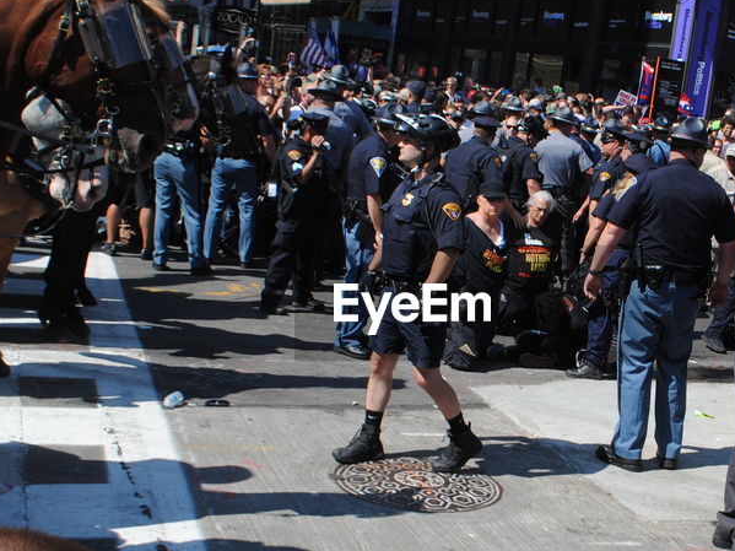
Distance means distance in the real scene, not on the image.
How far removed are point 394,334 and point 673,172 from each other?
2.16 meters

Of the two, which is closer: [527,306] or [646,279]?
[646,279]

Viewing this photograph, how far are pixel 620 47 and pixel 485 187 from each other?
64.1ft

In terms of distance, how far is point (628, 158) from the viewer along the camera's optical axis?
10.9m

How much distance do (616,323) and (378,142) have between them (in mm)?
2638

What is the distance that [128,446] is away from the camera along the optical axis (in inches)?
261

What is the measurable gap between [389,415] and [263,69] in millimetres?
12963

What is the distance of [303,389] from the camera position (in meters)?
8.26

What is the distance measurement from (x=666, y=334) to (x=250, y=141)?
5834mm

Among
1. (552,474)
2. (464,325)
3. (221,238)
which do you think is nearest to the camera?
(552,474)

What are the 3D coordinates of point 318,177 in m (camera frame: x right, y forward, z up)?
(-0.46, 10.72, 0.95)

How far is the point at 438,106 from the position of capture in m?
17.7

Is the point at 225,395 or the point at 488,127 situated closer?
the point at 225,395

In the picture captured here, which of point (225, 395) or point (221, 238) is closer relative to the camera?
point (225, 395)

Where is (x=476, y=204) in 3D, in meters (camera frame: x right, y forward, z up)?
(0.79, 7.82, 0.52)

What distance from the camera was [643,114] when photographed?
20.9m

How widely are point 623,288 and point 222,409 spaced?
304cm

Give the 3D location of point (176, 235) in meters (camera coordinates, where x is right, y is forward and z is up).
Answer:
(-2.28, 13.66, 0.49)

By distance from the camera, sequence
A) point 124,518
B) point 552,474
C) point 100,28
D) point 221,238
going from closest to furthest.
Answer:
point 100,28 → point 124,518 → point 552,474 → point 221,238

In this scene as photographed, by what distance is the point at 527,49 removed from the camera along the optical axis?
29.9 meters

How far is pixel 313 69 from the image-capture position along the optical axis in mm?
23275

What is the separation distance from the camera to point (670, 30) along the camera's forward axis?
77.5 ft

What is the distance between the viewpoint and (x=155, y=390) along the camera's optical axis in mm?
7812
